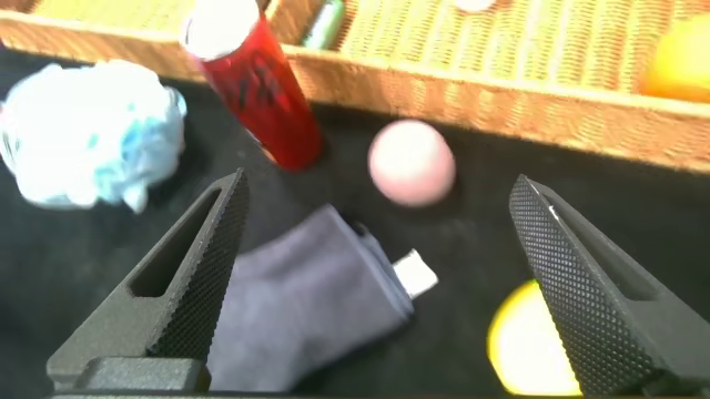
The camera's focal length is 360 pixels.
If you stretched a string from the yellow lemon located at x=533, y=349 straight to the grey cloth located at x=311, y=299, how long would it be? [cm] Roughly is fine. 15 cm
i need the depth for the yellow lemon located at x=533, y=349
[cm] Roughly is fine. 20 cm
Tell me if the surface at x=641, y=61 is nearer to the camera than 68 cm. yes
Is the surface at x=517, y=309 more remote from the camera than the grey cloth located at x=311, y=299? no
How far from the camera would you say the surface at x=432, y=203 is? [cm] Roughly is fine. 29 cm
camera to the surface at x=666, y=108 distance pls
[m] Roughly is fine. 0.23 m
